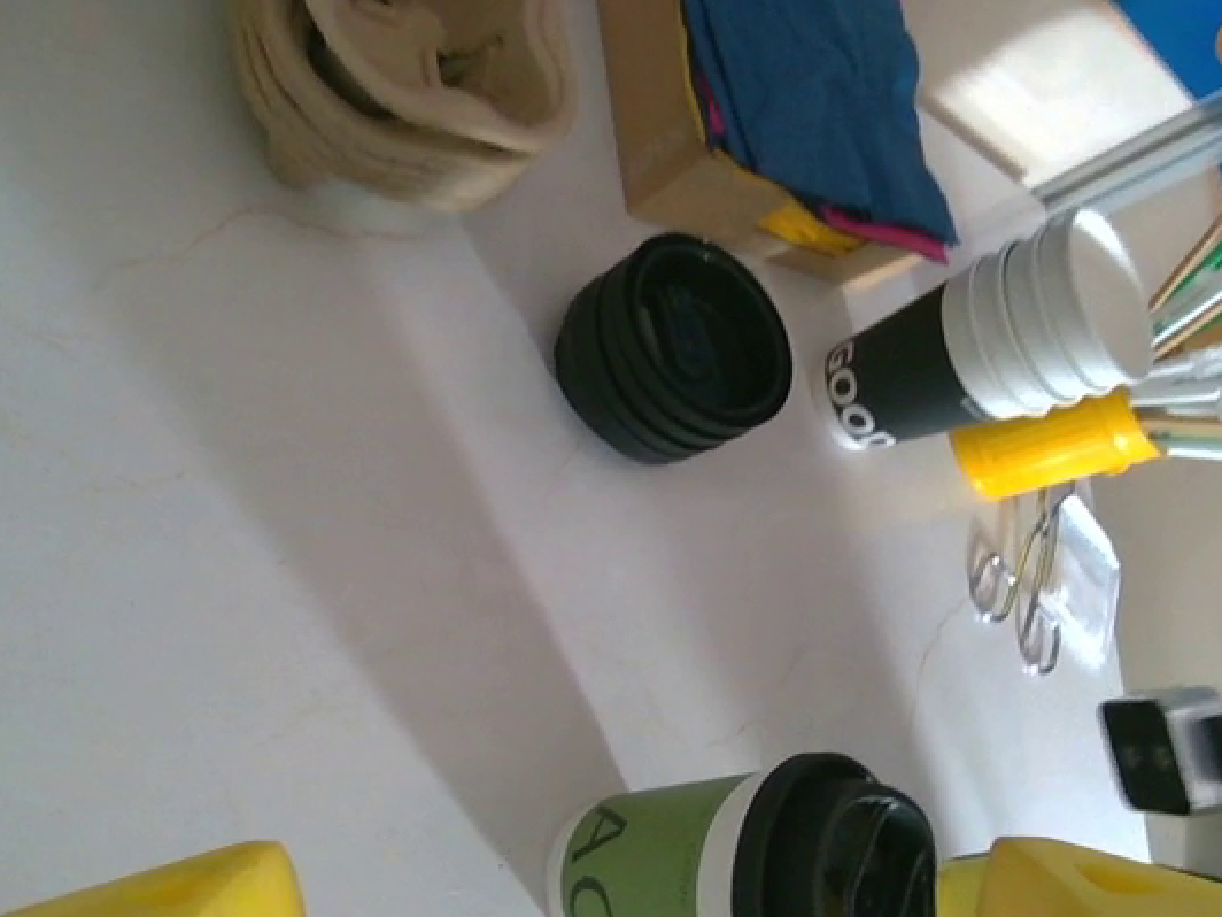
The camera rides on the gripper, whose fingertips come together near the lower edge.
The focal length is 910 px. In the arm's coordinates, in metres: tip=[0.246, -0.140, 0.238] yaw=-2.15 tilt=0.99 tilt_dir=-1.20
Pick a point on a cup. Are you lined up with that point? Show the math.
Cup: at (768, 897)
Where the gripper would land if lowered straight down: (117, 856)
Offset right in the image ~ 0.142 m
Offset up in the image ~ -0.013 m
Image right, in the arm's axes = (cos(yaw), sin(yaw)) = (cos(-2.15), sin(-2.15)) = (-0.547, -0.837)
Image up, in the arm's axes = (-sin(yaw), cos(yaw)) = (0.837, -0.547)
Move = offset right * image right + offset up * image up = 0.142 * (-0.547, -0.837) + (-0.013) * (0.837, -0.547) = (-0.089, -0.112) m
New position = tip + move = (0.246, -0.140) + (-0.089, -0.112) = (0.157, -0.252) m
Length of the move = sqrt((-0.089)**2 + (-0.112)**2) = 0.143 m
Lined up (within 0.02 m)? 0.143 >= 0.02, so no
